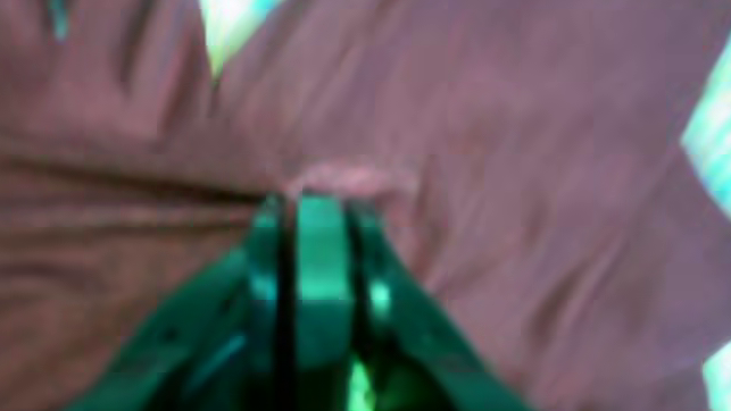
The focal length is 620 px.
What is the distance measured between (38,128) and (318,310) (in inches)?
5.64

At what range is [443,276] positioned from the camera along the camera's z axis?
0.710 ft

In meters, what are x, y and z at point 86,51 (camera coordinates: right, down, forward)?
(-0.090, -0.049, 0.199)

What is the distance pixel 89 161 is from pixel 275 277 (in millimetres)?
120

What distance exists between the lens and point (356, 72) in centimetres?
22.1

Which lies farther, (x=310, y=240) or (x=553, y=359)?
(x=553, y=359)

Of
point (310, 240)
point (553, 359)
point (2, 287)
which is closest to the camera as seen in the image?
point (310, 240)

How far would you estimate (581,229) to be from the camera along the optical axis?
23.7 centimetres

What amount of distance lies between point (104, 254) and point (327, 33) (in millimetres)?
105

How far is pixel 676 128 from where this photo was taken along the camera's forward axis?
10.23 inches

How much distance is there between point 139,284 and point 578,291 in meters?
0.155

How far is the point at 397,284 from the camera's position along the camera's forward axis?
9.4cm

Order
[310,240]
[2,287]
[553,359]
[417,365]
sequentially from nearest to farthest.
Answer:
1. [417,365]
2. [310,240]
3. [2,287]
4. [553,359]

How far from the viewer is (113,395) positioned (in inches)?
2.74

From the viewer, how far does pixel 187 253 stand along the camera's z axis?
0.195 meters

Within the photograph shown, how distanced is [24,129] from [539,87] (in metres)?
0.179

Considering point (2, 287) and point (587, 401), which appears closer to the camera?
point (2, 287)

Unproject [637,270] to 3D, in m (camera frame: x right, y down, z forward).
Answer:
(0.102, 0.026, 0.242)

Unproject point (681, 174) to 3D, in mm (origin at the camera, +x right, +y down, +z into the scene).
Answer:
(124, -11, 257)

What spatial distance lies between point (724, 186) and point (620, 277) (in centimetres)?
6.3

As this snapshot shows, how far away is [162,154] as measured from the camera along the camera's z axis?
0.197m

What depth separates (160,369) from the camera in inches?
2.94

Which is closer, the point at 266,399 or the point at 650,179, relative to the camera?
the point at 266,399
